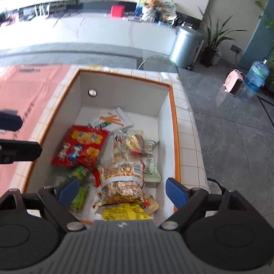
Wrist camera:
How distant is the red snack bag located at (80, 146) from the yellow packet located at (123, 213)? Measure in cm. A rough figure will do. 15
How far away does the tabletop located at (187, 134) sit from the point where this was shot? Measure in cm. A rough figure will do. 43
What's the as-the-crow-flies distance from the peanut bag located at (123, 186) to the spot at (214, 37)? Measure in cm. A rough figure will do. 187
Checking: how far is the open box located at (174, 116) from the pink sheet located at (24, 97)? Measure in cm. A rough figure will do. 43
For the peanut bag located at (123, 186) and the open box located at (174, 116), which is farther from the camera? open box
Find the real distance, not the image one, between the spot at (171, 121) and the tabletop located at (187, 134). Measure in cm. A rough figure will do. 15
